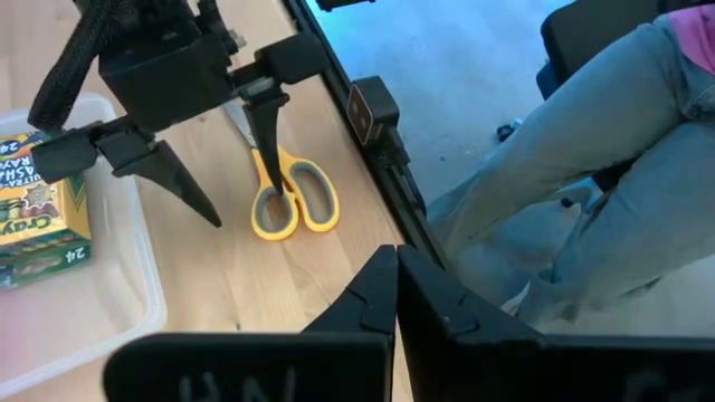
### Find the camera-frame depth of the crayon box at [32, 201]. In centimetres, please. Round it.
26

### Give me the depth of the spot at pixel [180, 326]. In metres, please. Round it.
0.27

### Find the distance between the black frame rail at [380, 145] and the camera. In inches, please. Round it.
13

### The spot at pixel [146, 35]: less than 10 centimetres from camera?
no

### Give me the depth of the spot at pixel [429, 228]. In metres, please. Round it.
0.32

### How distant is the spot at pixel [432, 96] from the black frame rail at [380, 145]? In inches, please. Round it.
47

